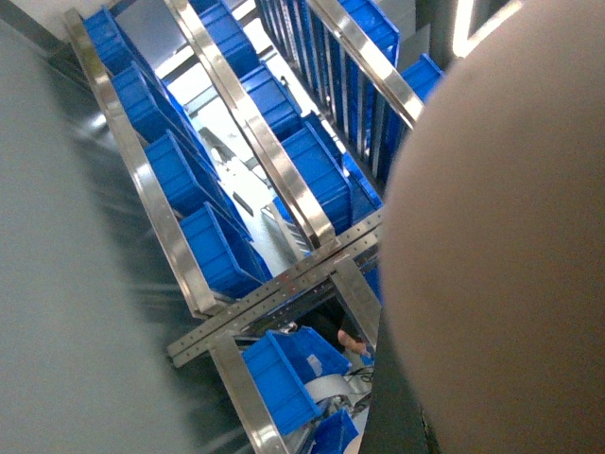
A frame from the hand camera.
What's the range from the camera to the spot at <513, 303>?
4.6 centimeters
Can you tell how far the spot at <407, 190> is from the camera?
6.2 centimeters
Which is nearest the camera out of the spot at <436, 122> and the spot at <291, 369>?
the spot at <436, 122>
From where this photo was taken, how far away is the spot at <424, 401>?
6.3 centimeters
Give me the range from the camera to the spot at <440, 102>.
6.1 centimeters
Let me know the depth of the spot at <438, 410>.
5.9 centimeters
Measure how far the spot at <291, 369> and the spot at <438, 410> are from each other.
110.9 centimeters
